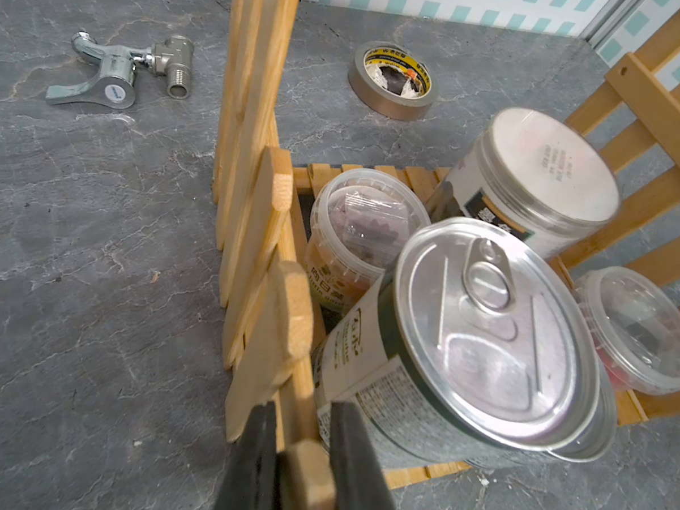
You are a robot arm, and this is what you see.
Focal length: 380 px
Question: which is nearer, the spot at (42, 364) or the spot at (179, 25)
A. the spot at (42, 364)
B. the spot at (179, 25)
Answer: A. the spot at (42, 364)

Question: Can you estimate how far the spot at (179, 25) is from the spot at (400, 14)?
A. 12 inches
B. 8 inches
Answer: A. 12 inches

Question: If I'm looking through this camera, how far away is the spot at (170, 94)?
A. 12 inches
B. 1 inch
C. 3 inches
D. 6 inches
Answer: A. 12 inches

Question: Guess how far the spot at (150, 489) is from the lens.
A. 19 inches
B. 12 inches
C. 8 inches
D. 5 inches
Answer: C. 8 inches

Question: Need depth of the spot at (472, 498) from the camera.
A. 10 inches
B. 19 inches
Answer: A. 10 inches

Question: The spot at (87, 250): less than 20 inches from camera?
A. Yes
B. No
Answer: A. Yes

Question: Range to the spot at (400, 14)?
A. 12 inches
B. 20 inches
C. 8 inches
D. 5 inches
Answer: B. 20 inches

